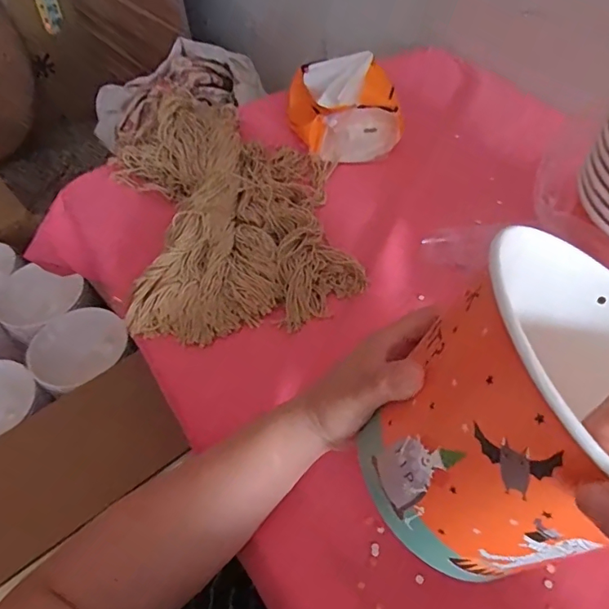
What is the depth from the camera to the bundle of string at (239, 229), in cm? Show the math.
Edges: (186, 89), (186, 345)
Actual span across the view ≈ 27.1 cm
Span in pixels = 345 − 89 = 256 px
Focal length ≈ 490 px
Depth = focal length × actual span ÷ span in pixels = 490 × 27.1 ÷ 256 = 51.9 cm
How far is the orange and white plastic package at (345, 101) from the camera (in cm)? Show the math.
Edges: (287, 112), (400, 112)
Actual span across the view ≈ 13.6 cm
Span in pixels = 400 − 287 = 113 px
Depth = focal length × actual span ÷ span in pixels = 490 × 13.6 ÷ 113 = 59.0 cm
